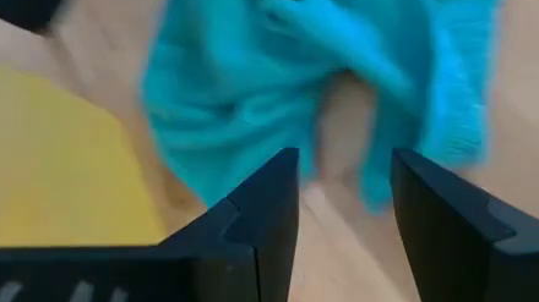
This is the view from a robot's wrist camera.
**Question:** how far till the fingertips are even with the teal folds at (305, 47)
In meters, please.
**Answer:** Approximately 0.083m.

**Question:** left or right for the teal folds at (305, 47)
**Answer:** Left.

